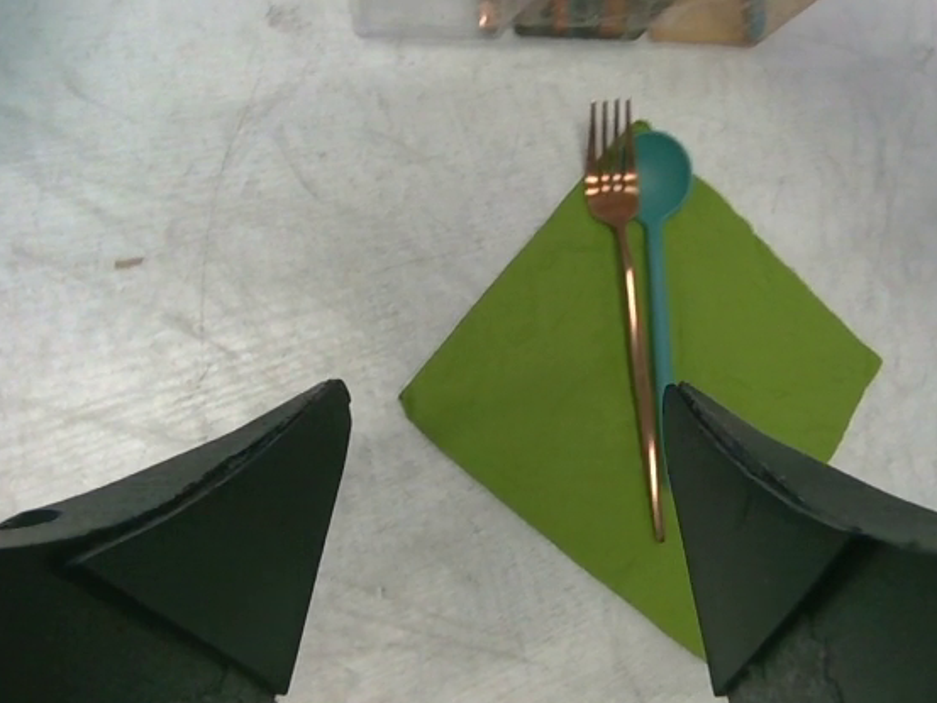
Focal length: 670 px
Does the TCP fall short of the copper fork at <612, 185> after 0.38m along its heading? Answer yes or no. no
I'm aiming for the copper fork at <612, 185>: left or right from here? right
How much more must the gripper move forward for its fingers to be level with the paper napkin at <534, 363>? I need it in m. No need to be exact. 0.10
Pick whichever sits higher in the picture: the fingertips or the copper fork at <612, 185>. the copper fork at <612, 185>
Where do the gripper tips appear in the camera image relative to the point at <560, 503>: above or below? above
